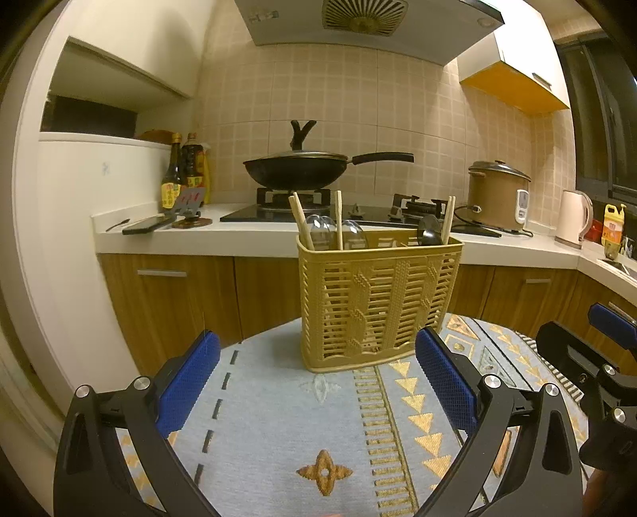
At what distance from the camera does point (451, 171) appear? (Unit: cm) Just the number.
95
is point (303, 323) more distant from the lens than point (362, 393)
Answer yes or no.
yes
Along the viewing direction, how far away is point (481, 188)? (Unit: cm) Just the number.
72
camera to point (344, 137) distance pls
(Unit: cm) Just the number.
91
What's the distance between point (451, 171) and point (428, 68)? (Unit: cm) Just the number.
52
At what distance from the camera does point (428, 68) appear? (Unit: cm) Just the number.
78
Guess how far point (200, 313) is from the lens. (Unit: cm) Just the number.
50
What is the direct line distance between point (303, 323) and point (344, 137)? (Unit: cm) Just the number.
87
